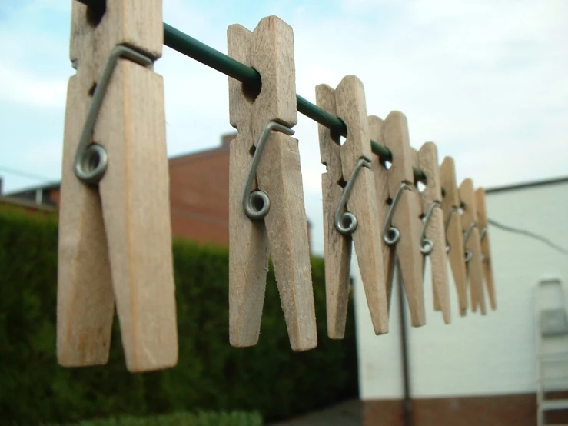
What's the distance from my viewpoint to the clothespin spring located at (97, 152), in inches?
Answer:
5.9 inches
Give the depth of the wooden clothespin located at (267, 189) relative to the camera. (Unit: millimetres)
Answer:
186 millimetres
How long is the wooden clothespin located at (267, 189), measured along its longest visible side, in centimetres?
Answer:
6.8 centimetres
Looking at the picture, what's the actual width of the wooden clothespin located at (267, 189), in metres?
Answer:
0.015 metres
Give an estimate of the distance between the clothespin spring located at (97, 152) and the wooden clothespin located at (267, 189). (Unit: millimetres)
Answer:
46 millimetres
